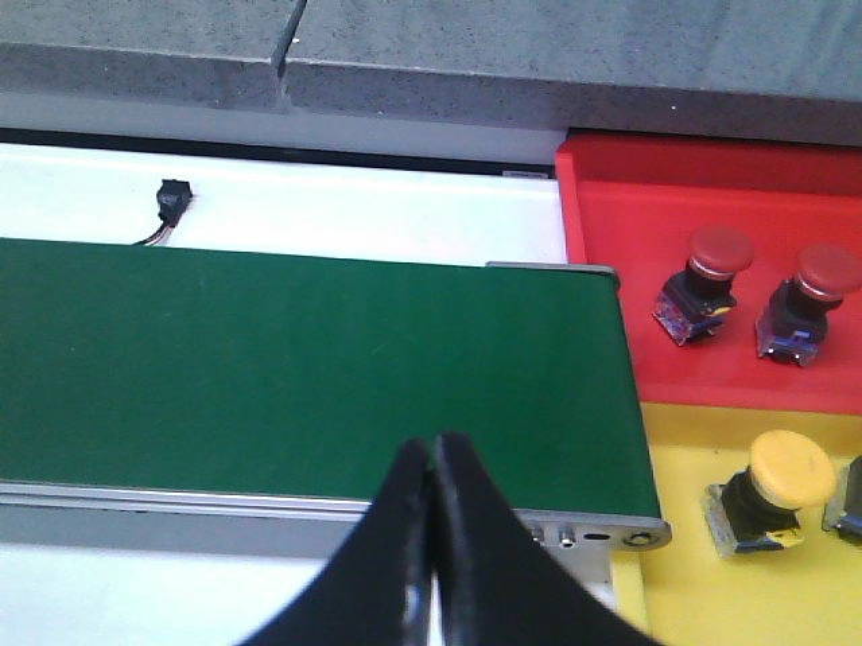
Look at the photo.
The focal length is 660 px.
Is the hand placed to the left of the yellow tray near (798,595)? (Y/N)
Y
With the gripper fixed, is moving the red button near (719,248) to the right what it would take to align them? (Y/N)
N
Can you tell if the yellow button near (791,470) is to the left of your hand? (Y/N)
N
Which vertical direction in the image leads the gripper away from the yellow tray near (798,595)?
up
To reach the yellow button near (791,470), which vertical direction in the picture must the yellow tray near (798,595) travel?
up
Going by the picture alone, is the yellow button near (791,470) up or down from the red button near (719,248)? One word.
down
